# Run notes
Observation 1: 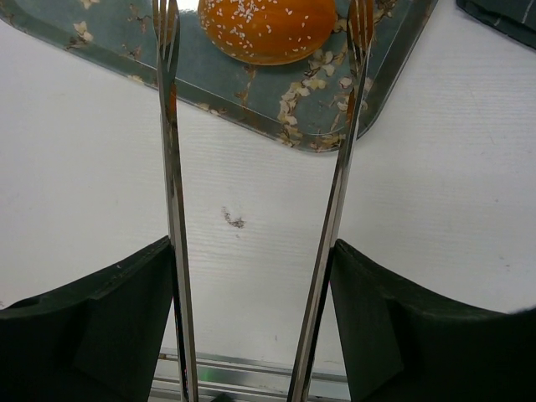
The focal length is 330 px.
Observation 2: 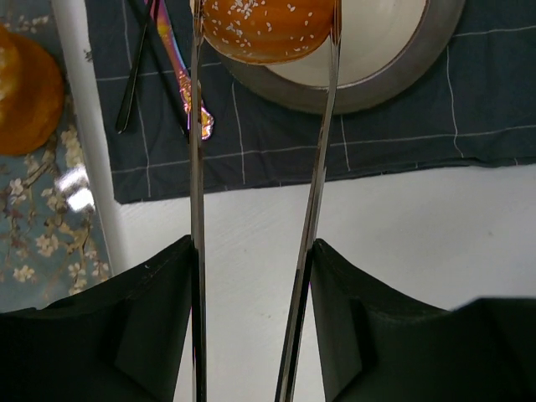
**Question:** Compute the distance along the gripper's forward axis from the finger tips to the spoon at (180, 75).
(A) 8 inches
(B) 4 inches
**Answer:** A

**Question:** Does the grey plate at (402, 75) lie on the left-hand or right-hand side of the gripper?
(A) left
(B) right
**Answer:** B

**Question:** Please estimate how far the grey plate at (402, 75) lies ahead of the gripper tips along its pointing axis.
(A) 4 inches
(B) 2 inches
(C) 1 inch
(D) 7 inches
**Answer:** D

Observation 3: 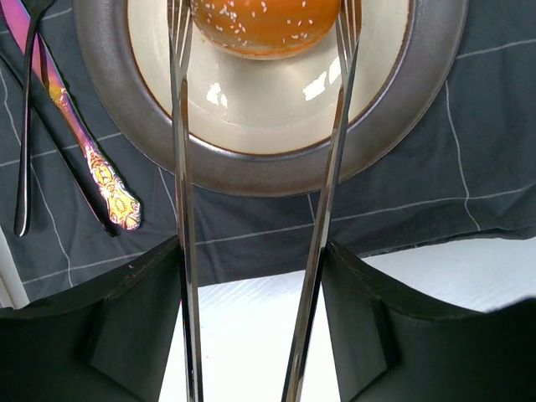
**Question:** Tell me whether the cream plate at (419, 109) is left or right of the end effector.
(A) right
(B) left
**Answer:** A

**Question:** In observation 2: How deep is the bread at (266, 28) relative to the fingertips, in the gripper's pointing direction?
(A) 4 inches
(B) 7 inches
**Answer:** A

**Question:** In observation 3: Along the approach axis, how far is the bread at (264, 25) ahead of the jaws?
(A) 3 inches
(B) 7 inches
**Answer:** A

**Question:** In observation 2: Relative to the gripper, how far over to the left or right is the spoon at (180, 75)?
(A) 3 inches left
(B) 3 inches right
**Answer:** A

